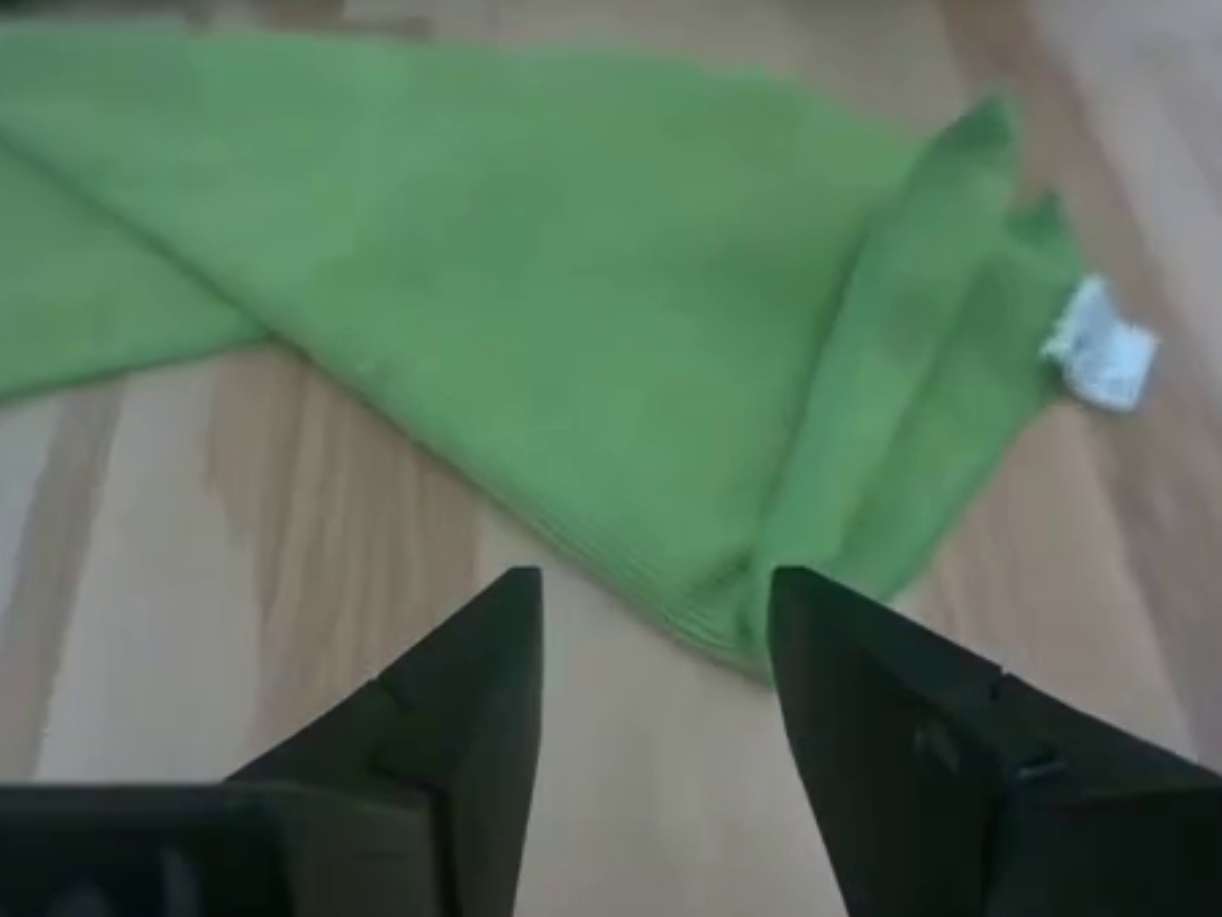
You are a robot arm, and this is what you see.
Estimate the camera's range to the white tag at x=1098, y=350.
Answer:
The white tag at x=1098, y=350 sits about 0.202 meters away.
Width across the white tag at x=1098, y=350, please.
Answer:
Approximately 0.026 meters.
